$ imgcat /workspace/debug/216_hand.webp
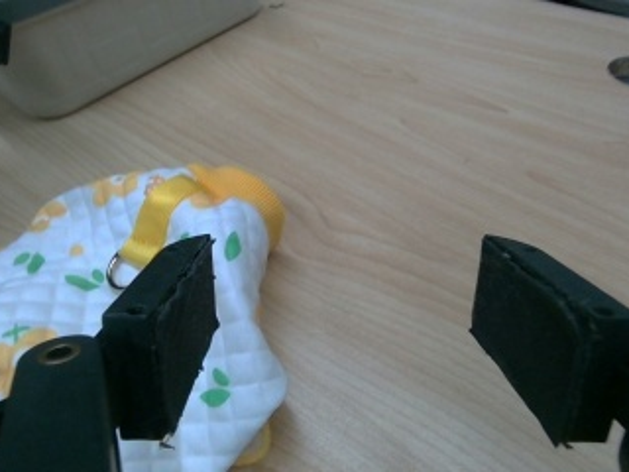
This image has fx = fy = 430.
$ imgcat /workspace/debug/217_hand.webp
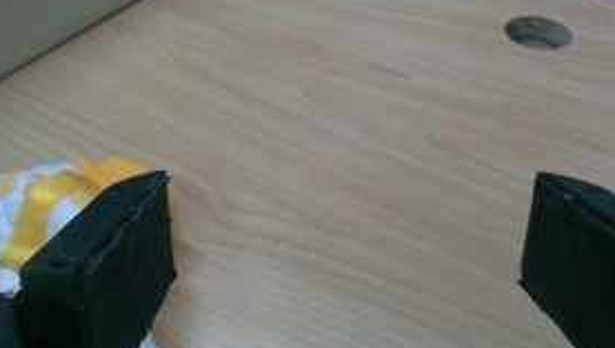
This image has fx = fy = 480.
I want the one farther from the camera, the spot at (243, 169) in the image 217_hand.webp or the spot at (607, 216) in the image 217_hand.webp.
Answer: The spot at (243, 169) in the image 217_hand.webp
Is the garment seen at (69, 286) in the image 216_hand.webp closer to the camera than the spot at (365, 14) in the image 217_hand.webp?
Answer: Yes
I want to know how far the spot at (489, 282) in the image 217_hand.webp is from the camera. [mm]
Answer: 228 millimeters
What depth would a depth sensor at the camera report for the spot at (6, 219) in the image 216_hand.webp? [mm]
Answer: 259 millimeters
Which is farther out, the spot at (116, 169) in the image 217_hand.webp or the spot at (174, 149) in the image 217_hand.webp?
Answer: The spot at (174, 149) in the image 217_hand.webp
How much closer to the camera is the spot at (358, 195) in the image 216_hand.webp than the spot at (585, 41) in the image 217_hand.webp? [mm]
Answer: 105 millimeters
